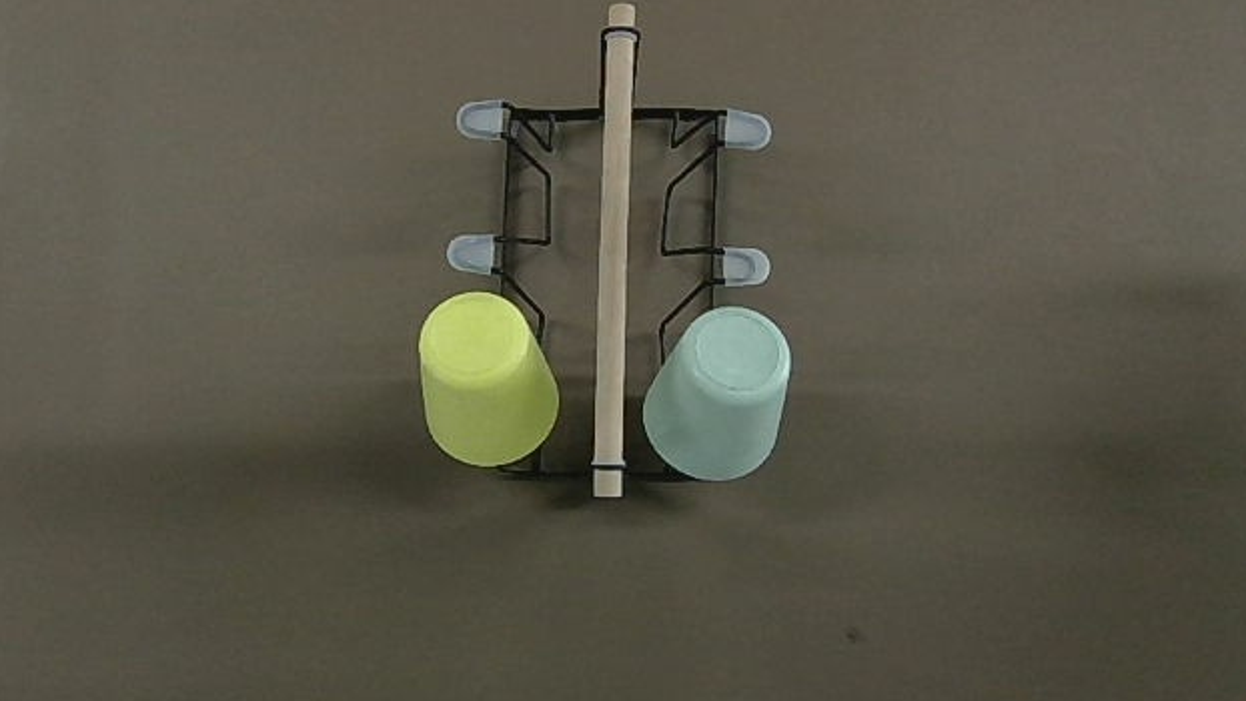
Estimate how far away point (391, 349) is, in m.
0.852
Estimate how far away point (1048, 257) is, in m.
0.859
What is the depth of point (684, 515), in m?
0.842
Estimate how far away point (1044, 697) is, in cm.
82.9
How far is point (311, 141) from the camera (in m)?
0.872
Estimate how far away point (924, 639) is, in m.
0.836
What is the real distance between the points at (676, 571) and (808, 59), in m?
0.334
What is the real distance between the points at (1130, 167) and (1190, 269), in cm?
7.4
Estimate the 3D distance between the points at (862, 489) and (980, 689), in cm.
13.9
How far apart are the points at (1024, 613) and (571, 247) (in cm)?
35.7
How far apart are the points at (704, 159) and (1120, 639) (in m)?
0.389
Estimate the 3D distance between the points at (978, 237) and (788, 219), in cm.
11.9
